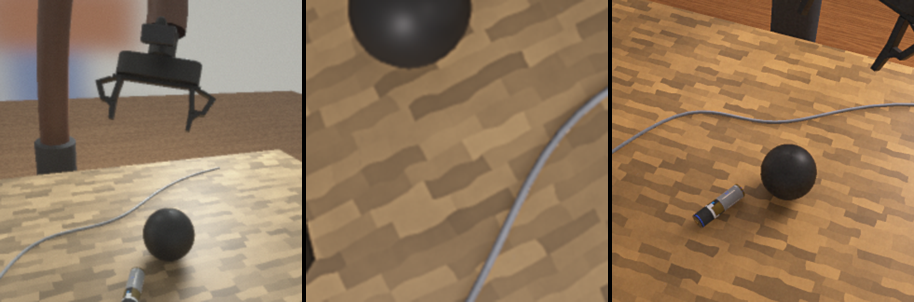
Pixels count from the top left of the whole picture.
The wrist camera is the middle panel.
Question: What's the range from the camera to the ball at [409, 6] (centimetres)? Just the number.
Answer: 19.9

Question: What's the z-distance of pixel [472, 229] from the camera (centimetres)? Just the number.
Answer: 24.9

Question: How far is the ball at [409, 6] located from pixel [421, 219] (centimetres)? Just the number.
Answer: 11.7

